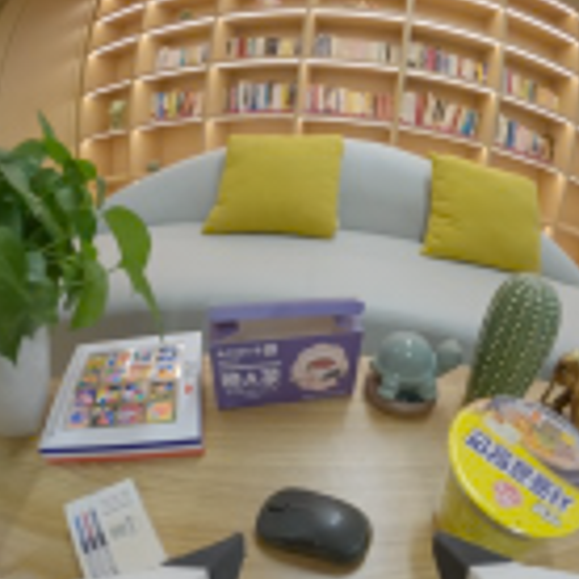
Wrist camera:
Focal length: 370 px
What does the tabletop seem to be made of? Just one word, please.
Wood
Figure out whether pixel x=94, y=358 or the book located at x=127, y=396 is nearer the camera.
the book located at x=127, y=396
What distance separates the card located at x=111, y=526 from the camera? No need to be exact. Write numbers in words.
twenty-two centimetres
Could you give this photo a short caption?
A cluttered table in a cosy lounge lined with books.
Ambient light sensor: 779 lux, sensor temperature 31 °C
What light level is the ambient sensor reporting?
779 lux
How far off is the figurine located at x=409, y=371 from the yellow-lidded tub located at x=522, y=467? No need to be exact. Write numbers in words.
seventeen centimetres
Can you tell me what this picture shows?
It shows a wooden table with assorted items on it, including a plant, a box and a computer mouse, in front of a curved sofa and a wall of bookshelves.
